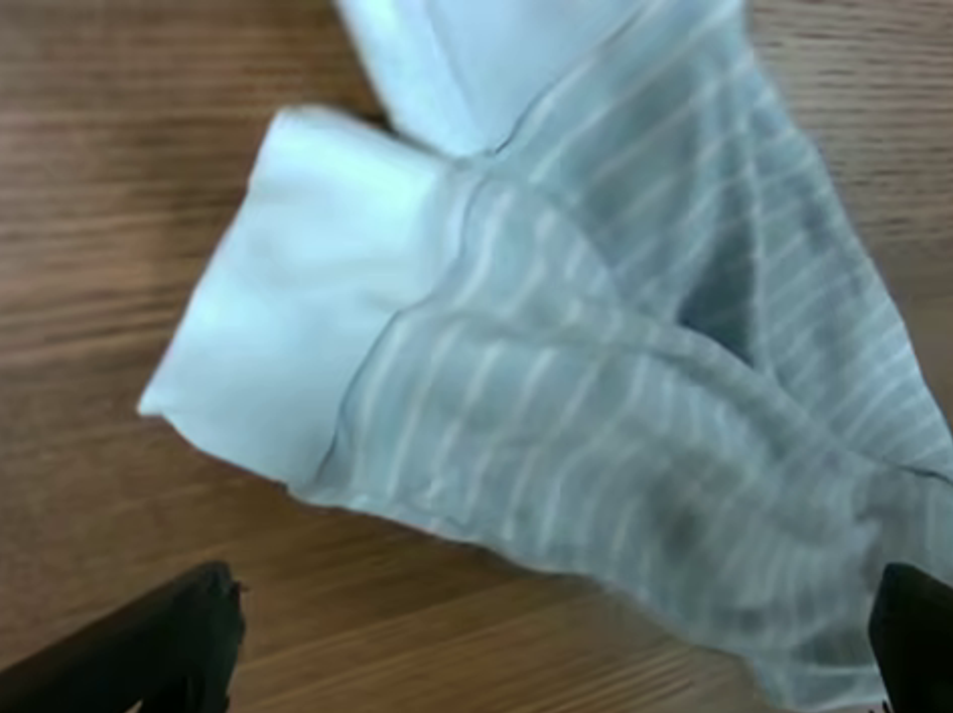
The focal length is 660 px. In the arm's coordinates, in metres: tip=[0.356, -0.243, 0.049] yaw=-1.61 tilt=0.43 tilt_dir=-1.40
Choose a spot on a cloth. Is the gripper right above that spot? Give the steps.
Cloth: pixel (545, 341)
Where the gripper would land: (452, 433)
Error right in the picture ≈ 0.021 m
Error up in the picture ≈ 0.019 m
Picture right, in the arm's axes = (cos(yaw), sin(yaw)) = (cos(-1.61), sin(-1.61)) = (-0.039, -0.999)
Picture up, in the arm's axes = (-sin(yaw), cos(yaw)) = (0.999, -0.039)
Move = error right · picture right + error up · picture up = 0.021 · (-0.039, -0.999) + 0.019 · (0.999, -0.039) = (0.018, -0.022) m
New position = tip + move = (0.356, -0.243) + (0.018, -0.022) = (0.374, -0.265) m
Distance to move = √(0.018² + (-0.022)²) = 0.028 m
Lined up (within 0.02 m)? 0.028 ≥ 0.02, so no
